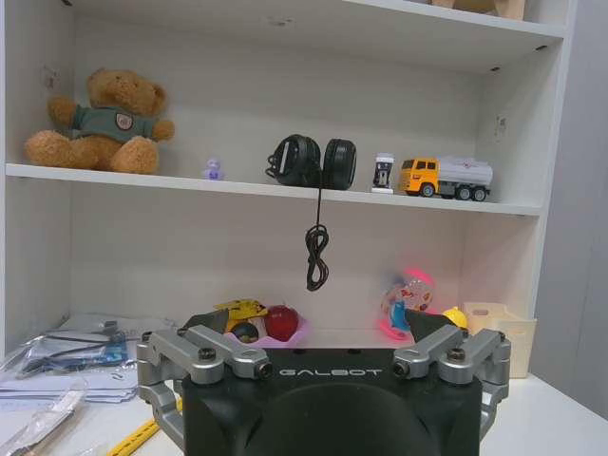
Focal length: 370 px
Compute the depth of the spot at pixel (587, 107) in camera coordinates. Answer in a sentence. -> Seen from the camera, the spot at pixel (587, 107) lies at a depth of 40.2 inches.
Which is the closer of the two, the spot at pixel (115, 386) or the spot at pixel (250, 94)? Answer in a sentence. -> Of the two, the spot at pixel (115, 386) and the spot at pixel (250, 94), the one nearest the camera is the spot at pixel (115, 386).
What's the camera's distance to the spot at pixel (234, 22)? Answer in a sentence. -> Measured from the camera, the spot at pixel (234, 22) is 29.5 inches away.
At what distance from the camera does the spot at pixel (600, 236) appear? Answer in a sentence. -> The camera is separated from the spot at pixel (600, 236) by 41.7 inches.
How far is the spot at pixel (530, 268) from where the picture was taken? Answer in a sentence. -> The spot at pixel (530, 268) appears at a camera distance of 29.9 inches.
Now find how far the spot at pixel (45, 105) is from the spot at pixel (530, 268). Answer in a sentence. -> The real-world distance between the spot at pixel (530, 268) and the spot at pixel (45, 105) is approximately 39.2 inches.
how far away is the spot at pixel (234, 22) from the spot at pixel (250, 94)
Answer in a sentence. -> The distance of the spot at pixel (250, 94) from the spot at pixel (234, 22) is about 6.0 inches.
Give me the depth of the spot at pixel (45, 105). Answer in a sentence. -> By my estimate, the spot at pixel (45, 105) is 26.7 inches from the camera.
